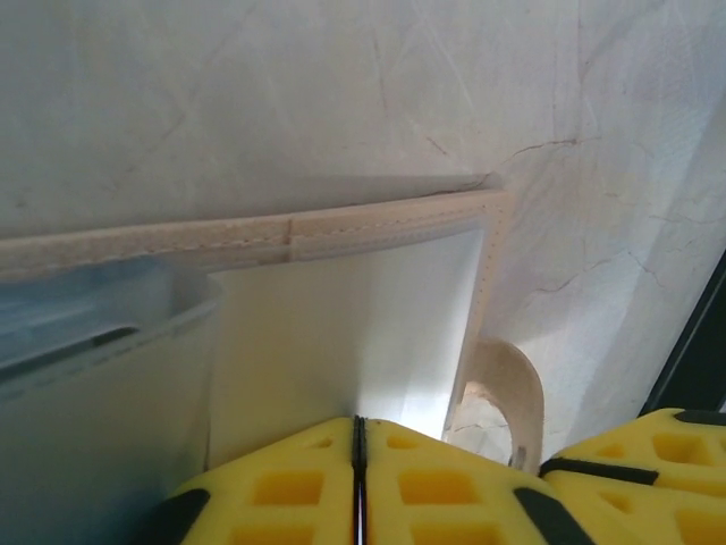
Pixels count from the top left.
In this image, the depth of the spot at (372, 334) is roughly 0.09 m.
The Euclidean distance from the spot at (242, 493) to the spot at (372, 334) measures 0.04 m.
Of the spot at (477, 236) and the spot at (497, 47), the one farther from the camera is the spot at (477, 236).
